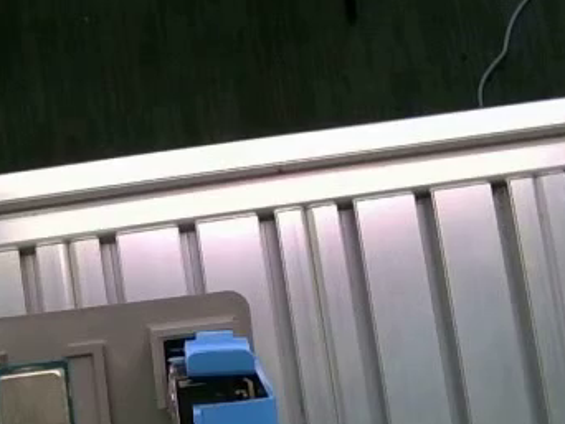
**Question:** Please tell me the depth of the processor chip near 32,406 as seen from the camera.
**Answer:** 27.4 centimeters

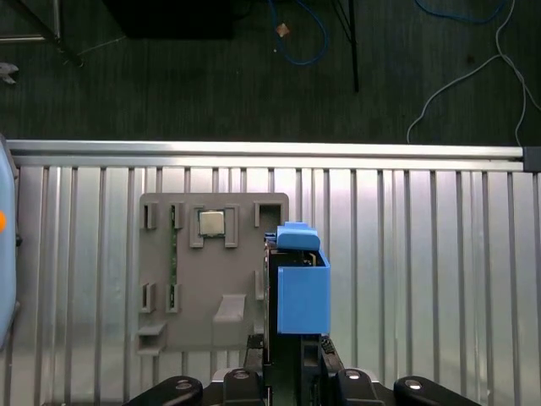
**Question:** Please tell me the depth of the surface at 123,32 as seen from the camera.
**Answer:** 129.8 centimeters

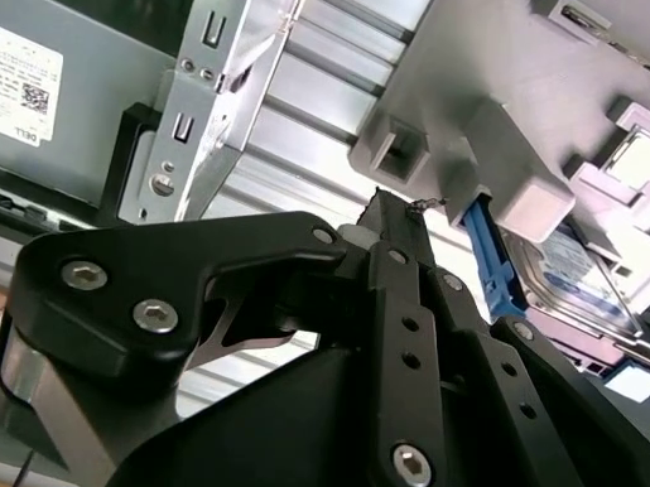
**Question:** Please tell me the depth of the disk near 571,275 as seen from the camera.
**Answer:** 28.3 centimeters

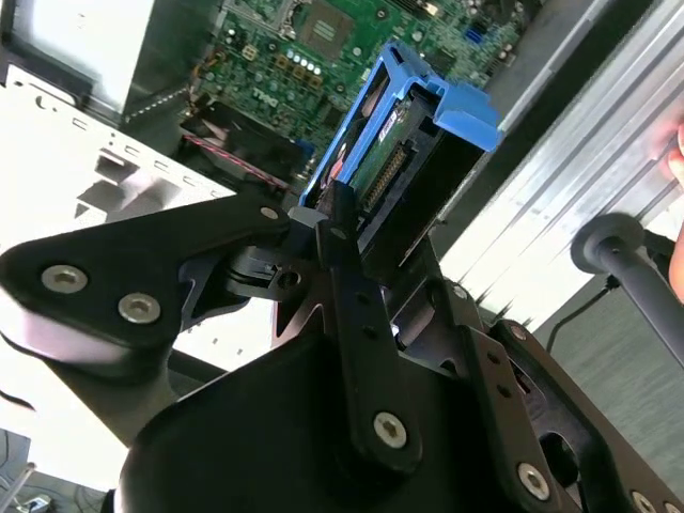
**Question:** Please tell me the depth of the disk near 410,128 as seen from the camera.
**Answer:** 12.7 centimeters

